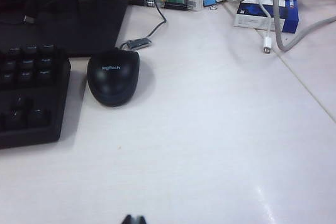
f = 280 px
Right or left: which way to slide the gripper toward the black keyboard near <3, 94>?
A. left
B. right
A.
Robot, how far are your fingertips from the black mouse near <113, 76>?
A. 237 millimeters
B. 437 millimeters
A.
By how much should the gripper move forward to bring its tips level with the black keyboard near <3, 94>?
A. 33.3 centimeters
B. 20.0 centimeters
B.
